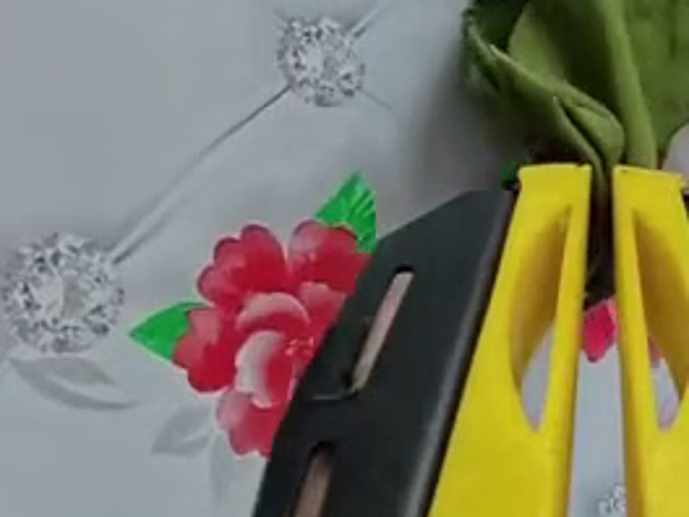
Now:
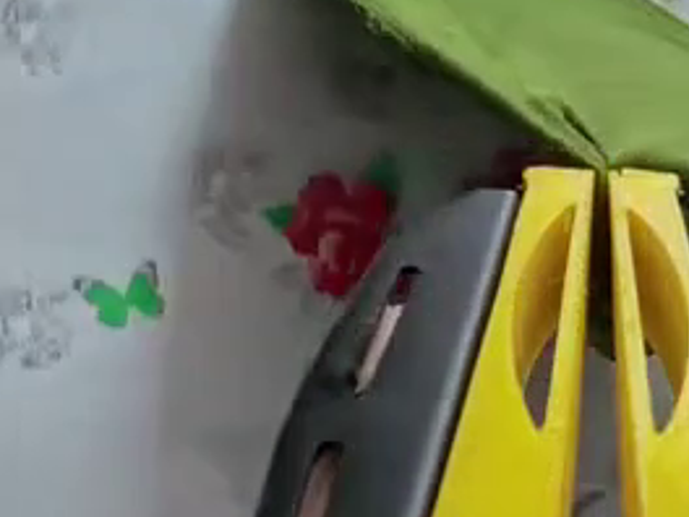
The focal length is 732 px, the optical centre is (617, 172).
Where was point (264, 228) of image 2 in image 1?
[143, 352]
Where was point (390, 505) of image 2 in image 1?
on the gripper
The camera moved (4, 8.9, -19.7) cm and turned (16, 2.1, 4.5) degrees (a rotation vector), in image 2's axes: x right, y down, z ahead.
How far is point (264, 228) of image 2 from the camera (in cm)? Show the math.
In image 1: (143, 352)
Lens distortion: too large to triangulate
Estimated depth ≈ 36.4 cm
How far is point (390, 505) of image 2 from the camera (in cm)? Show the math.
In image 1: it moves with the camera, so can't triangulate
Estimated depth ≈ 6.8 cm
